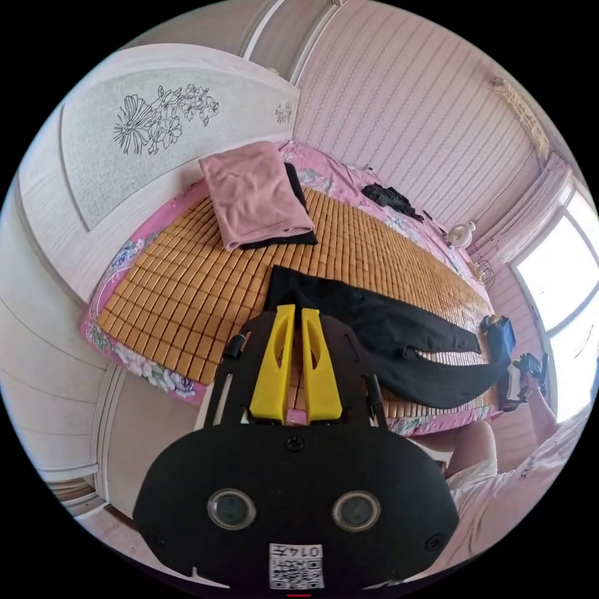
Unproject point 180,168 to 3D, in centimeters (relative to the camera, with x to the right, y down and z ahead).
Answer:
(-49.1, -55.5, 47.7)

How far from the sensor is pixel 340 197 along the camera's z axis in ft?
3.339

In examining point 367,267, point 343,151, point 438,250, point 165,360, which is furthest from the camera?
point 343,151

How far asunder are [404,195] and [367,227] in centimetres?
188.0

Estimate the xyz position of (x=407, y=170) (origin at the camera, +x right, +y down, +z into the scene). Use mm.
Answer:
(1430, -1805, 1669)

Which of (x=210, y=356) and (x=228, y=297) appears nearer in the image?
(x=210, y=356)

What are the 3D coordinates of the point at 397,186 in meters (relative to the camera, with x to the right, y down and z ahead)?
(1.355, -1.668, 1.901)

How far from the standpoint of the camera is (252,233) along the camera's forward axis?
1.661 ft

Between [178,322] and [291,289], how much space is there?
318mm

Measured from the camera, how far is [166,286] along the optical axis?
39.3 cm

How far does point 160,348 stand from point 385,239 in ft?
3.638

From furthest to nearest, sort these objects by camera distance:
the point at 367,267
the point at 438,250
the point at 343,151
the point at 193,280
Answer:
1. the point at 343,151
2. the point at 438,250
3. the point at 367,267
4. the point at 193,280

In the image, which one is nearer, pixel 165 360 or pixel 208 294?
pixel 165 360

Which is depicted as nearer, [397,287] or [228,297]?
[228,297]

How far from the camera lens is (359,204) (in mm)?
1046

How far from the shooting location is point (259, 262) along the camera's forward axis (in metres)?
0.532

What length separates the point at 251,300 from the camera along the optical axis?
0.462m

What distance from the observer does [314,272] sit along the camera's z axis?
0.589 m

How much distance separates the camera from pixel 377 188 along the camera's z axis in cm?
132.4

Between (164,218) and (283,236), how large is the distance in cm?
47.3

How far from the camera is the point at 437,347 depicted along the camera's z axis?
0.604 metres

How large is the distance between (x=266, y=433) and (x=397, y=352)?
1.909 feet

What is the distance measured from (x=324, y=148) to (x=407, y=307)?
7.600ft
